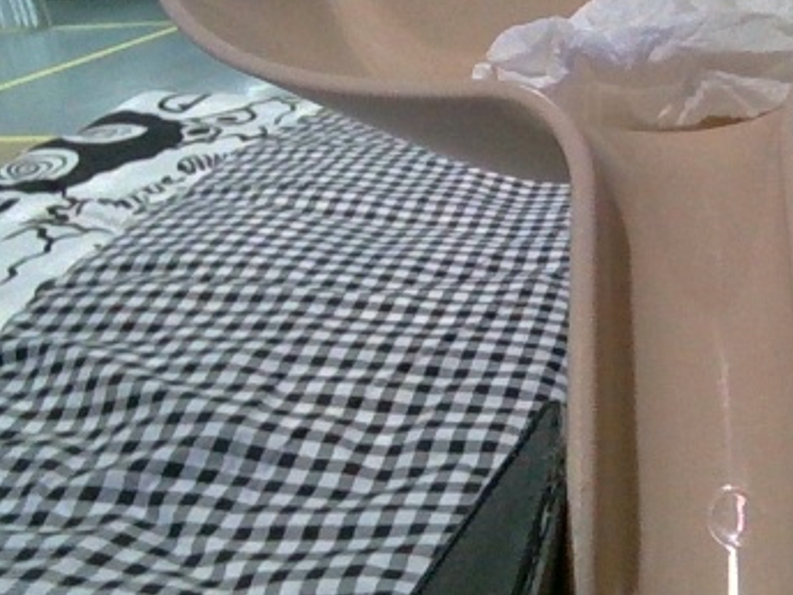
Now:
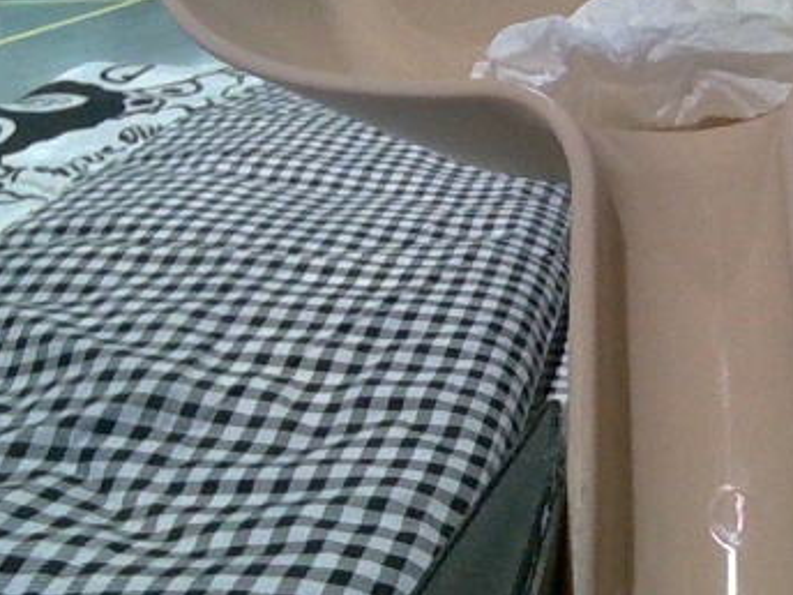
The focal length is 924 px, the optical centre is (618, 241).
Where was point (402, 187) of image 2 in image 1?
[456, 219]
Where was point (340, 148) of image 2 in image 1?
[393, 180]
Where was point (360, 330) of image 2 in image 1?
[420, 370]
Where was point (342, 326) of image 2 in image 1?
[401, 365]
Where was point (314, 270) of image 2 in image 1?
[373, 308]
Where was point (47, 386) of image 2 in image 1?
[116, 428]
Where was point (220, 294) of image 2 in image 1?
[281, 332]
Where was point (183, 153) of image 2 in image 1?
[241, 186]
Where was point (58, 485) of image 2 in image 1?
[130, 530]
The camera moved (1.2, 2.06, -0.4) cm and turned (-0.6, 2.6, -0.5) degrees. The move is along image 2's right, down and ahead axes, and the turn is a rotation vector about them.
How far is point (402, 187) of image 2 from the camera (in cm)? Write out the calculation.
Same point in image 1: (456, 219)
Lens distortion: small
With the camera's turn undone = (456, 219) rotated by (0.6, -2.6, 0.5) degrees = (413, 207)
Shift in y = 207 - 187 = 20 px
Pixels from centre = 207 - 241 = -34 px
Depth = (focal length * move down - pixels from centre * move ahead) / shift = (924 * 2.06 - (-34) * (-0.4)) / 20 = (1903.44 - 13.6) / 20 = 1889.84 / 20 = 94.5 cm
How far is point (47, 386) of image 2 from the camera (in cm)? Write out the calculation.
Same point in image 1: (116, 428)
Lens distortion: small
With the camera's turn undone = (116, 428) rotated by (0.6, -2.6, 0.5) degrees = (60, 418)
Shift in y = 418 - 386 = 32 px
Pixels from centre = 418 - 241 = 177 px
Depth = (focal length * move down - pixels from centre * move ahead) / shift = (924 * 2.06 - 177 * (-0.4)) / 32 = (1903.44 - (-70.8)) / 32 = 1974.24 / 32 = 61.7 cm
